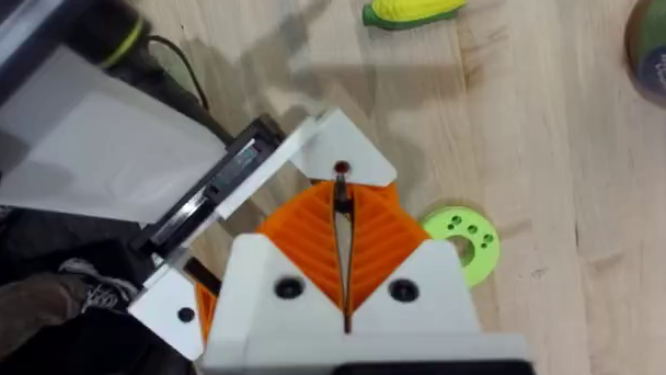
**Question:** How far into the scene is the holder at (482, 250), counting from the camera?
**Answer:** 15.9 in

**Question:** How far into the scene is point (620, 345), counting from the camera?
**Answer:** 17.8 in

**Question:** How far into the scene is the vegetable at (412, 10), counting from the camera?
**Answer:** 13.4 in

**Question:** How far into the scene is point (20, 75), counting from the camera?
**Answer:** 4.0 in

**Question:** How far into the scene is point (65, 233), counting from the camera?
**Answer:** 54.6 in

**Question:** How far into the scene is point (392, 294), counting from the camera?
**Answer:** 5.3 in

